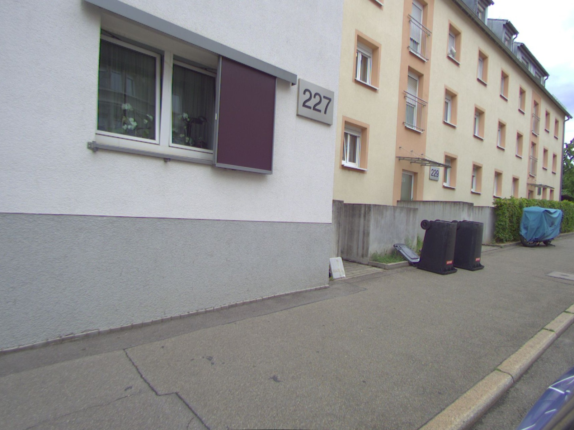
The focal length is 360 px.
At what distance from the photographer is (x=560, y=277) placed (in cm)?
749

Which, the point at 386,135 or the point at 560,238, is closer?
the point at 386,135

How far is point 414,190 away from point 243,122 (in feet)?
35.4

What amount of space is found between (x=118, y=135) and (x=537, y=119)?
28005 millimetres

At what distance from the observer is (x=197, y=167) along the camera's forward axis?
408 cm

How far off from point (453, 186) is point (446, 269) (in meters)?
9.51

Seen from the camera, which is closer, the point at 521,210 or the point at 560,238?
the point at 521,210

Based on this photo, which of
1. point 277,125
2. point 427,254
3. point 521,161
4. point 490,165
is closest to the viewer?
point 277,125

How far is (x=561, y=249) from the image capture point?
11573 mm

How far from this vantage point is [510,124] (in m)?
20.1

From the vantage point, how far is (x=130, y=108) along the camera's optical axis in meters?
3.87

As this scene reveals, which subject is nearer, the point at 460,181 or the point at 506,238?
the point at 506,238

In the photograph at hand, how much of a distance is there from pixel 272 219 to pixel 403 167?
9342mm

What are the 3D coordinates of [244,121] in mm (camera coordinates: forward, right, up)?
(4357, -525, 1106)

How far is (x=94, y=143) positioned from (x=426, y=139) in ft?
42.4

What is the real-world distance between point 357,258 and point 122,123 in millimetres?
5408

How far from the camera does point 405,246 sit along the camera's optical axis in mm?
8191

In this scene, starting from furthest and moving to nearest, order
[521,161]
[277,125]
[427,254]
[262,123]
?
[521,161], [427,254], [277,125], [262,123]

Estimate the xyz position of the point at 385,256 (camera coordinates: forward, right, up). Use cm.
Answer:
(778, 212, -85)

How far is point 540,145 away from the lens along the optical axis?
2430 centimetres

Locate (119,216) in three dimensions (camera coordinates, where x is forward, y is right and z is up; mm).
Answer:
(3483, -1669, -19)

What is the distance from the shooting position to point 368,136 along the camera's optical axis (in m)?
11.3

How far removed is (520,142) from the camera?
22.3 meters
